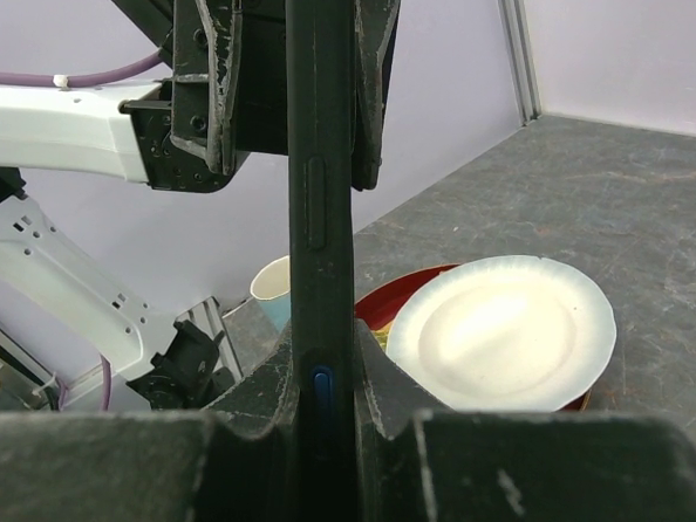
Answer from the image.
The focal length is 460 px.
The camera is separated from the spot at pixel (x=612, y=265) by 52 centimetres.
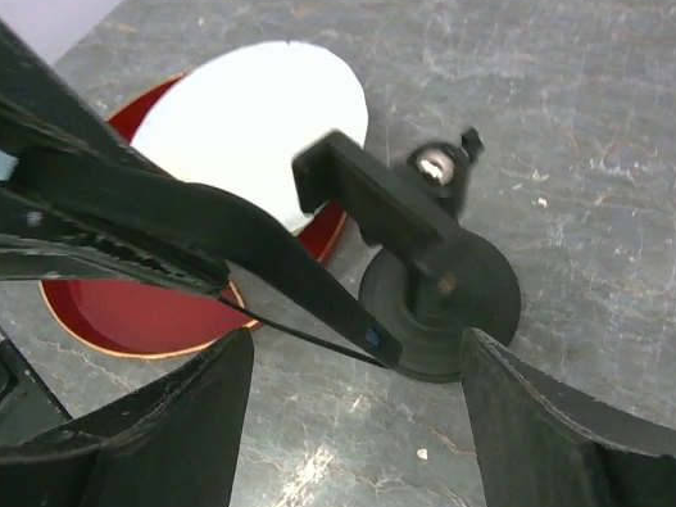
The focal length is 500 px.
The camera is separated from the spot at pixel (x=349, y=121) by 38 centimetres.
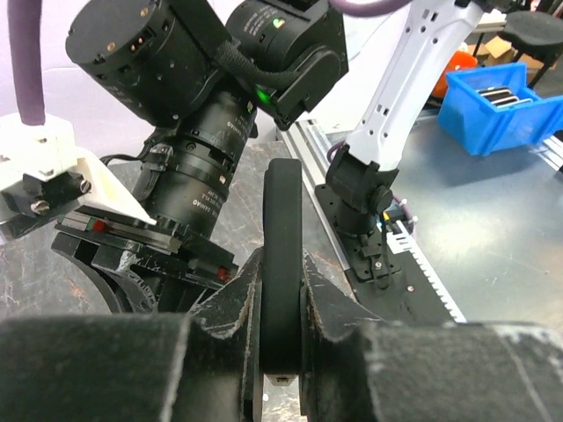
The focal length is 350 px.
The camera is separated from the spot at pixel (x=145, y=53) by 16 centimetres.
